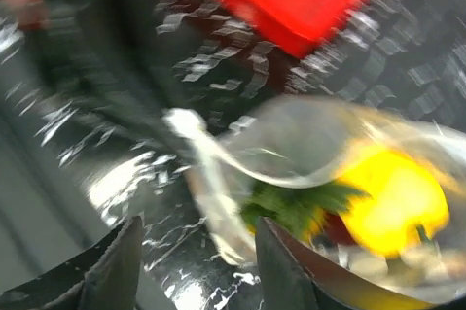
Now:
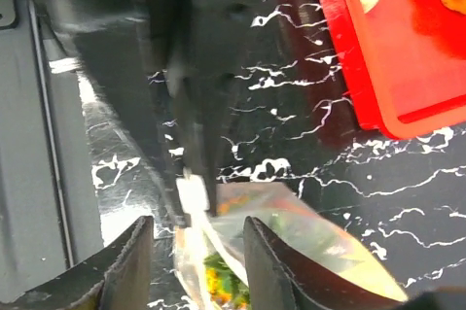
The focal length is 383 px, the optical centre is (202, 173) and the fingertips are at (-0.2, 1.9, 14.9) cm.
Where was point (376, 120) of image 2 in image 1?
[298, 41]
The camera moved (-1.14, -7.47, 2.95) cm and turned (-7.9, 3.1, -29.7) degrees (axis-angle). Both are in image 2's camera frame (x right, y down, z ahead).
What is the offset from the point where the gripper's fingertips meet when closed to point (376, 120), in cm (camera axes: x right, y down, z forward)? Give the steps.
Match in image 1: (298, 41)
Lens distortion: small
Without the rotation = (298, 41) rotated by (7.9, -3.1, 29.7) degrees = (349, 47)
Parallax in y = 47 - 120 = -73 px
Pixels from centre = 47 - 173 = -126 px
Depth = (focal length * move down - pixels from centre * move ahead) / parallax = (383 * (-7.47) - (-126) * 2.95) / (-73) = (-2861.01 - (-371.7)) / (-73) = -2489.31 / (-73) = 34.1 cm
Right of the camera = (x - centre x) * depth / focal length = (376 - 202) * 34.1 / 383 = 15.5 cm
Down from the camera = (y - centre y) * depth / focal length = (120 - 173) * 34.1 / 383 = -4.7 cm
From the fingertips = (right, down, depth) - fingertips = (15.5, -4.7, 34.1) - (-0.2, 1.9, 14.9) = (15.7, -6.6, 19.2) cm
Would closing now pinch that exact spot? no
